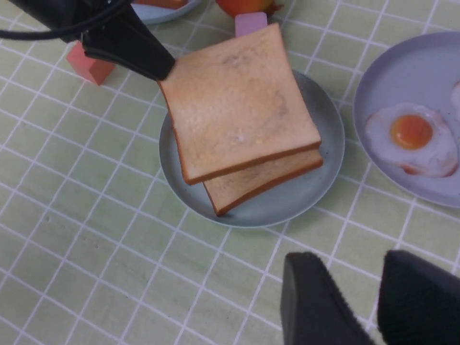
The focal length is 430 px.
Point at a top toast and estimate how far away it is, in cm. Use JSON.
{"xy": [238, 111], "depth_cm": 38.0}
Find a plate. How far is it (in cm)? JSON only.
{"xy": [413, 73], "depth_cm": 45.1}
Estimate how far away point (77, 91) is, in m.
0.533
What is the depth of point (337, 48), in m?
0.482
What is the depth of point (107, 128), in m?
0.505
